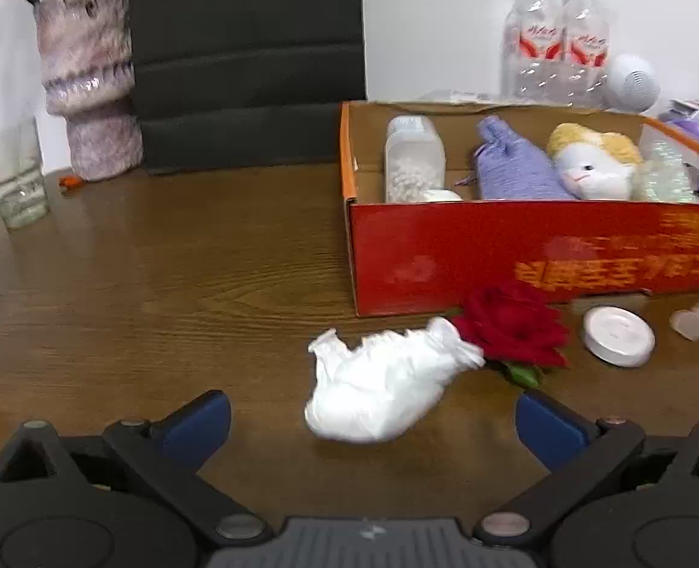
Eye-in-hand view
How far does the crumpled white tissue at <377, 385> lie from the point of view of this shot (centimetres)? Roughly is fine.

17

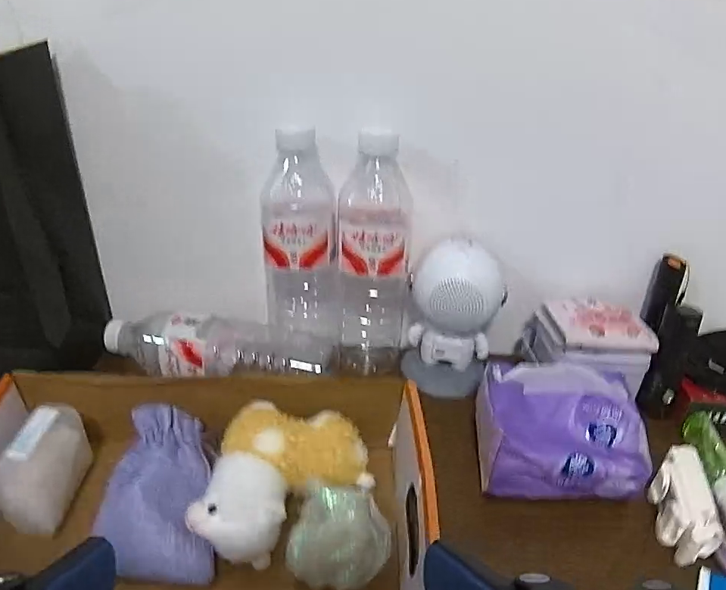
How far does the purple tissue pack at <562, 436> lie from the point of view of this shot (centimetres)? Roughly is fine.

40

